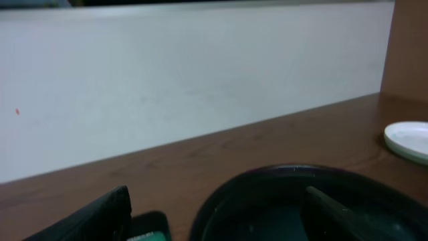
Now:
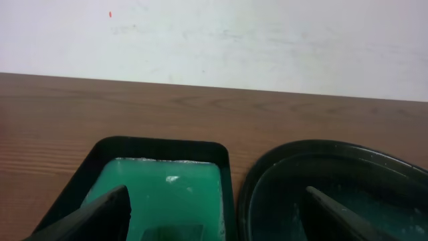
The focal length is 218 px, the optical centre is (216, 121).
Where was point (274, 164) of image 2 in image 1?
[215, 209]
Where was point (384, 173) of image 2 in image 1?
[307, 181]
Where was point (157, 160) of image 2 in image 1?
out of view
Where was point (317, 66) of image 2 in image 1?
[234, 102]
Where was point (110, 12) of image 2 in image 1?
[16, 109]
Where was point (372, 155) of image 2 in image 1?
[293, 169]
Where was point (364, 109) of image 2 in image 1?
[283, 126]
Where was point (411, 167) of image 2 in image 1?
[323, 168]
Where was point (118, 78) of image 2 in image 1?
[42, 171]
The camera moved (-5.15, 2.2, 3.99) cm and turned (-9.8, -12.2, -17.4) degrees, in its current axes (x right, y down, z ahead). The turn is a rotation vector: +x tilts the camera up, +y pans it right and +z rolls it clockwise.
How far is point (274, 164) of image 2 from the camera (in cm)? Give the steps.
Same point in image 1: (215, 209)
Lens distortion: small
With the camera's turn undone = (215, 209) rotated by (9.8, 12.2, 17.4) degrees = (240, 172)
Parallax in x = 240 - 274 = -34 px
Pixels from centre = 240 - 216 = 24 px
Depth = (focal length * move right - pixels from centre * move ahead) / parallax = (218 * (-5.15) - 24 * 3.99) / (-34) = (-1122.7 - 95.76) / (-34) = -1218.46 / (-34) = 35.8 cm
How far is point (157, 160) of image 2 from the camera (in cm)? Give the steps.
Same point in image 1: out of view, so can't triangulate
Estimated depth ≈ 33.4 cm
